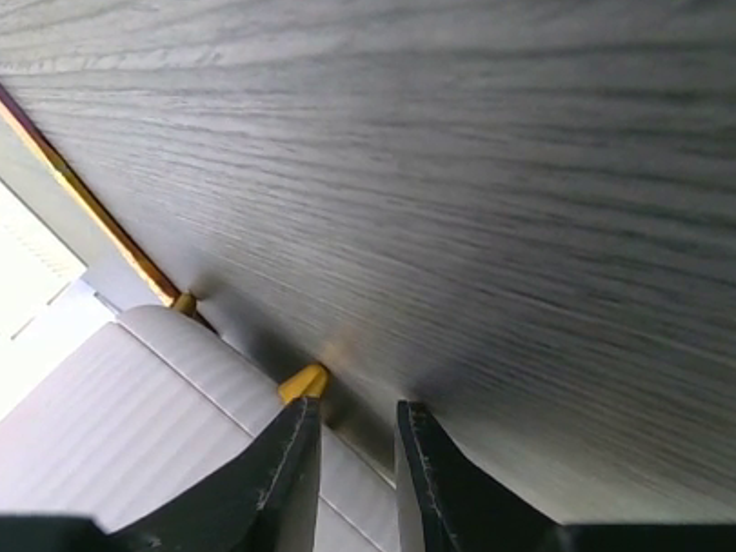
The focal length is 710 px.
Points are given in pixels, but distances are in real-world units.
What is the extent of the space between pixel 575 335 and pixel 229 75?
50 millimetres

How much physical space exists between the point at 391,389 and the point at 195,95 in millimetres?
78

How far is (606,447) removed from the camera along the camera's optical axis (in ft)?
0.304

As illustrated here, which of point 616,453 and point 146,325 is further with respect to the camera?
point 146,325

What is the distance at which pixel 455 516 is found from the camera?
8.0 centimetres

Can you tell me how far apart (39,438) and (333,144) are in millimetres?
161

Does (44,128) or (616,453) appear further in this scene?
(44,128)

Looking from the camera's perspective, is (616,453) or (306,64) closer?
(306,64)

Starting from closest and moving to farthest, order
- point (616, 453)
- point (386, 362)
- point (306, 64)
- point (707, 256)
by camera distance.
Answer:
point (707, 256) < point (306, 64) < point (616, 453) < point (386, 362)

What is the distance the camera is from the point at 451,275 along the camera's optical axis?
0.085m

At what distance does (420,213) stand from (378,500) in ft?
0.463

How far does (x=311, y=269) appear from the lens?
0.409 feet

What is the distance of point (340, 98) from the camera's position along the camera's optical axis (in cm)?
7.1

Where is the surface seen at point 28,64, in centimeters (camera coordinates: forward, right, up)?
(15.7, -7.4, 4.6)

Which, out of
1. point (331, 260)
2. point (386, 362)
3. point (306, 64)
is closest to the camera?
point (306, 64)

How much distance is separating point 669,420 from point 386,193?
3.9 centimetres

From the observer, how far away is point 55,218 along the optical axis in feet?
1.400

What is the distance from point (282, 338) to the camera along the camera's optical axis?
198 mm

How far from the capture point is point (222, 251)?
0.165 m

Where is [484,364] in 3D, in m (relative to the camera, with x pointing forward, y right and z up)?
(0.101, 0.017, -0.013)

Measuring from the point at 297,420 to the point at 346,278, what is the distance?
2.7 cm

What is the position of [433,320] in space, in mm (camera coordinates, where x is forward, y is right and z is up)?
(102, 9, -6)

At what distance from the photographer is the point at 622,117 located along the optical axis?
1.85 inches
